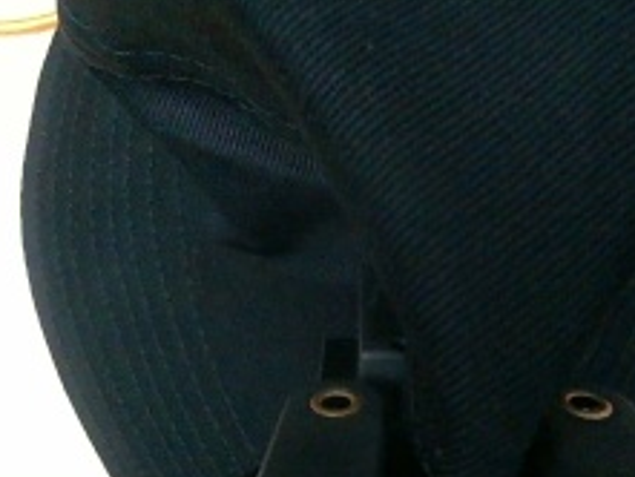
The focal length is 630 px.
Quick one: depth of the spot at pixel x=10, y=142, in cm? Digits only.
25
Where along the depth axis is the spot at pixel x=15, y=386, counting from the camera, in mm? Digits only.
247
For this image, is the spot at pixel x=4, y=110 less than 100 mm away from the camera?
No.
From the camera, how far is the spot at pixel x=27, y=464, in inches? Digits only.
10
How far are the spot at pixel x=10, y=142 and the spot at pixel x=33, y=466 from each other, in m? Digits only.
0.13
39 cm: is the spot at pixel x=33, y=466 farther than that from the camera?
No.
